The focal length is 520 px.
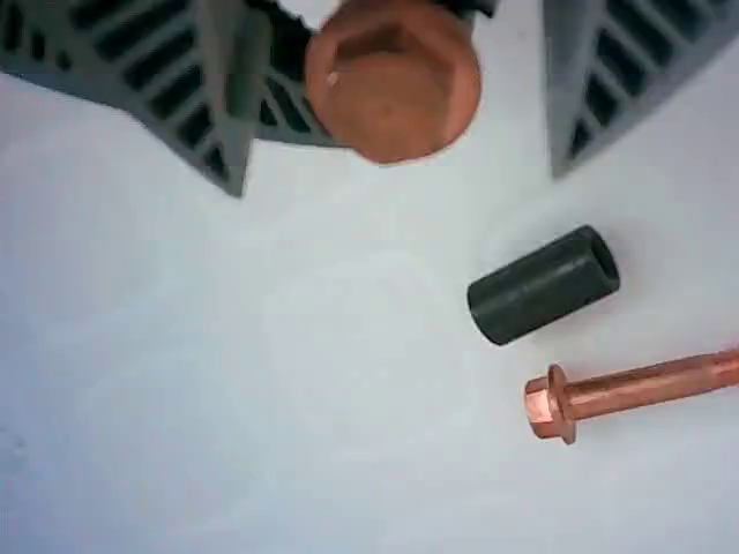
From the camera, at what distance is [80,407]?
10.02 inches

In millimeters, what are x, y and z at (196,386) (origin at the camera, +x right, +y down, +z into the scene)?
(-87, 55, 266)

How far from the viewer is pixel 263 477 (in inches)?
10.21

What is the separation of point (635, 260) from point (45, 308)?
33.8cm

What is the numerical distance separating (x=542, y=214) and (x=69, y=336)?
0.277 m

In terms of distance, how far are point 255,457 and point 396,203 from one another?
16.6cm

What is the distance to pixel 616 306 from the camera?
0.319 metres

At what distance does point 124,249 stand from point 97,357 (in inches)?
2.27

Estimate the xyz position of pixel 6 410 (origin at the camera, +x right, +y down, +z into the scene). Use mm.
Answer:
(-173, 63, 248)

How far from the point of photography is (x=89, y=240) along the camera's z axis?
0.912 ft

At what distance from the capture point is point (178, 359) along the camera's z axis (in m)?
0.268

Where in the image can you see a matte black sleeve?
(543, 285)

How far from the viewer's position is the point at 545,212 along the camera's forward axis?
33.2 centimetres

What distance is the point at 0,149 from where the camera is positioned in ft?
0.934

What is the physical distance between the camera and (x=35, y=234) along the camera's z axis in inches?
10.77
